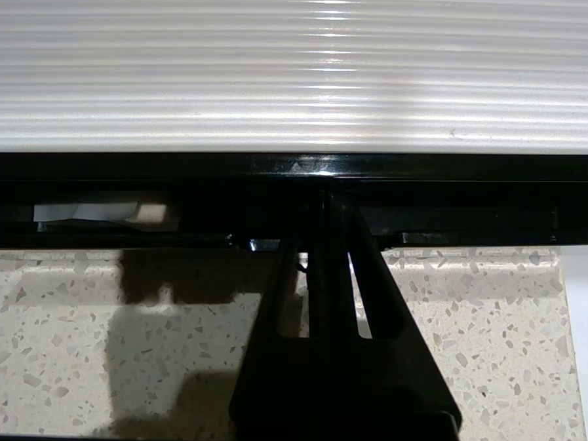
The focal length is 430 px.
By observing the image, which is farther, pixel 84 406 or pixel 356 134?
pixel 84 406

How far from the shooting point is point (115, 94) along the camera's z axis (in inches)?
4.30

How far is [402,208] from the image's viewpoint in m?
0.138

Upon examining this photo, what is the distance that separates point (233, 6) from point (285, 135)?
0.040 m

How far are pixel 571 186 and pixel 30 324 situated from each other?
0.611 feet

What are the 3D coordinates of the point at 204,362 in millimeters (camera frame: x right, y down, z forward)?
(-34, 54, 161)

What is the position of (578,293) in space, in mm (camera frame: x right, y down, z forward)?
(203, 52, 306)

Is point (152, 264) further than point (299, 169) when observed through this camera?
Yes

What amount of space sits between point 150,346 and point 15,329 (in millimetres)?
52

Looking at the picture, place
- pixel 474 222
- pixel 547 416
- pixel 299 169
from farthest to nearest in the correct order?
pixel 547 416, pixel 474 222, pixel 299 169

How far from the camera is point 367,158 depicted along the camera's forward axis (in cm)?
10.6

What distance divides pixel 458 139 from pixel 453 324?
0.285 feet

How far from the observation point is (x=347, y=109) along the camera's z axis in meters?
0.109

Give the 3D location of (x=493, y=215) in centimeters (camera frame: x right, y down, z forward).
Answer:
(6.4, -0.2, 13.8)

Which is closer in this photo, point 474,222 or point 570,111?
point 570,111

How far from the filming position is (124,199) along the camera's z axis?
0.140 m

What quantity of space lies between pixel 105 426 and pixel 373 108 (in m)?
0.145

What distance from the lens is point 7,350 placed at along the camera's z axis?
6.25 inches

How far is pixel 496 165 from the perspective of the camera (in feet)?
0.350

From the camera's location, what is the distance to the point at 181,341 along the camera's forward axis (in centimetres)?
16.2

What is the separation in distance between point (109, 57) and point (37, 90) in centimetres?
2.0

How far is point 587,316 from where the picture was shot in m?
0.302

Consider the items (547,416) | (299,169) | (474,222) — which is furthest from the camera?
(547,416)
